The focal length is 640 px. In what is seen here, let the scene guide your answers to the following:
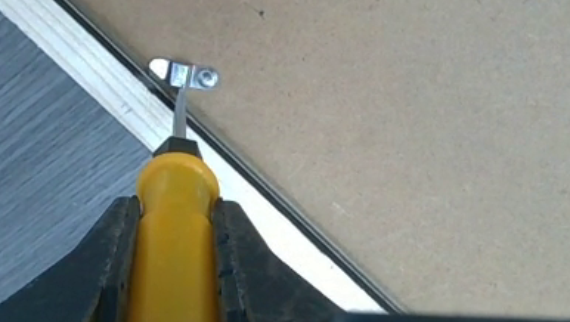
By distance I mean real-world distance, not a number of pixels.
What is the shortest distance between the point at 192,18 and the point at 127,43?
0.95 inches

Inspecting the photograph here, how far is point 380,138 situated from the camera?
220 mm

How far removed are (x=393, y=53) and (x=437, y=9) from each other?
18mm

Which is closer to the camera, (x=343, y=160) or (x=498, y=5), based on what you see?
(x=498, y=5)

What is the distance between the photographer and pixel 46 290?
8.4 centimetres

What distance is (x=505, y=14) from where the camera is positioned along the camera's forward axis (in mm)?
201

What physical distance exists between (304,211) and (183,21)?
79mm

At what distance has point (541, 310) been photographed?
24.6 cm

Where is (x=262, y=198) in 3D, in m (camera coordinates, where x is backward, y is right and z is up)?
(-0.226, -0.009, -0.013)

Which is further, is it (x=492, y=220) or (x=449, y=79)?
(x=492, y=220)

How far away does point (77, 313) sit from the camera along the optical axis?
0.077 m

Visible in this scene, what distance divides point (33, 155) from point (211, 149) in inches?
2.64

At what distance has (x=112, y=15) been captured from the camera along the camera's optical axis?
0.206m

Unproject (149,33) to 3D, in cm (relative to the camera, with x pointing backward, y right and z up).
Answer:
(-20.8, -4.5, 4.3)

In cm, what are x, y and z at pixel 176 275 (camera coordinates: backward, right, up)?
(-9.6, -1.7, -1.7)

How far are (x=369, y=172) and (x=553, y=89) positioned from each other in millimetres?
61

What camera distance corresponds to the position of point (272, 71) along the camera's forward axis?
0.211m

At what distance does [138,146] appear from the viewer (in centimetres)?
22.3

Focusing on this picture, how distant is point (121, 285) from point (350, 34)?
13.4 cm

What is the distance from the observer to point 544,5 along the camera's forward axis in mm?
200

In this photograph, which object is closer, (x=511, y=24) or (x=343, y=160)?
(x=511, y=24)
